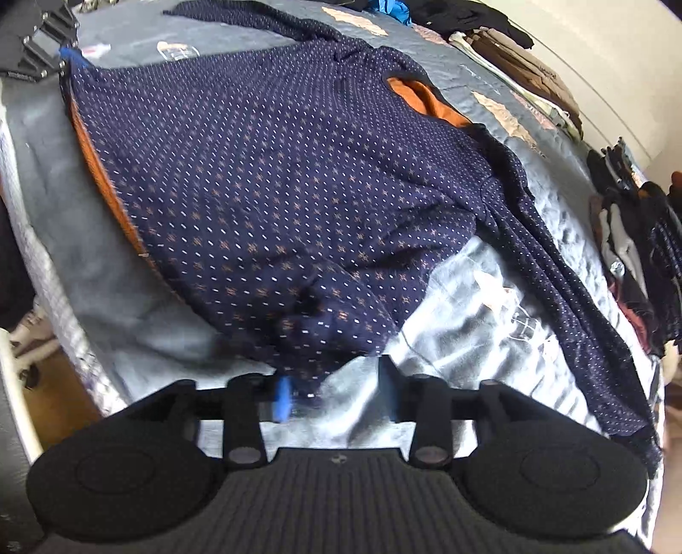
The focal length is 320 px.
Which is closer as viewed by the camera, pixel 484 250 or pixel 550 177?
pixel 484 250

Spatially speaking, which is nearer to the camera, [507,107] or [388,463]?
[388,463]

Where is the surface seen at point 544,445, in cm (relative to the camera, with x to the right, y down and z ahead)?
(4.4, 3.4, 5.0)

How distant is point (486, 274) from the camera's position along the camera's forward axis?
27.7 centimetres

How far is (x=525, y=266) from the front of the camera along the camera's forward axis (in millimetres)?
284

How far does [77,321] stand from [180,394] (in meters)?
0.13

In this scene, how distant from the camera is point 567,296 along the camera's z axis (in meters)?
0.27

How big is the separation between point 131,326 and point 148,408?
109 mm

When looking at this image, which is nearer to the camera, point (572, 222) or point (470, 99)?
point (572, 222)

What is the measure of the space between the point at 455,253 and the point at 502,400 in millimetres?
203

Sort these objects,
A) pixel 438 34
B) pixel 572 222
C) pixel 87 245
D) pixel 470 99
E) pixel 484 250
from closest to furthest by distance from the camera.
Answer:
pixel 87 245 < pixel 484 250 < pixel 572 222 < pixel 470 99 < pixel 438 34

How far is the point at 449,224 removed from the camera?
0.856ft

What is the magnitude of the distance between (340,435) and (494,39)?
4.788 ft

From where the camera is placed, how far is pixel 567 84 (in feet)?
3.36

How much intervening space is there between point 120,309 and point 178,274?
0.05m

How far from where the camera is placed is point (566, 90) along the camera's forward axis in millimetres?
954

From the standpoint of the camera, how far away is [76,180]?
18.7 centimetres

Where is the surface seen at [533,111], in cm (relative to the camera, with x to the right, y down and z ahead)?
(67.6, -60.7, 81.6)

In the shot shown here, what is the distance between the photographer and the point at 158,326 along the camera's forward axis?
16.1 centimetres

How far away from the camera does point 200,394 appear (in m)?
0.08

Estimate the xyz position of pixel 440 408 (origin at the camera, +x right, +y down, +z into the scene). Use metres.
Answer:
(0.026, 0.031, 0.074)

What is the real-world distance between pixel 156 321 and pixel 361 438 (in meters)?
0.14

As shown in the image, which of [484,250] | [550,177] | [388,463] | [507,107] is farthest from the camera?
[507,107]
